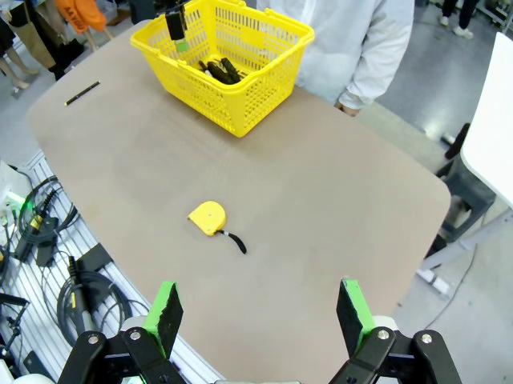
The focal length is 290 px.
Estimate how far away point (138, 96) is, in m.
0.720
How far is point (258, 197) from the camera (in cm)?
57.2
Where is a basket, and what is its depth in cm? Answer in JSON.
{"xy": [241, 48], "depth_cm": 68.4}
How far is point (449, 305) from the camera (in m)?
1.277
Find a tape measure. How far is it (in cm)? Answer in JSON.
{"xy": [207, 218], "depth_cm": 53.3}
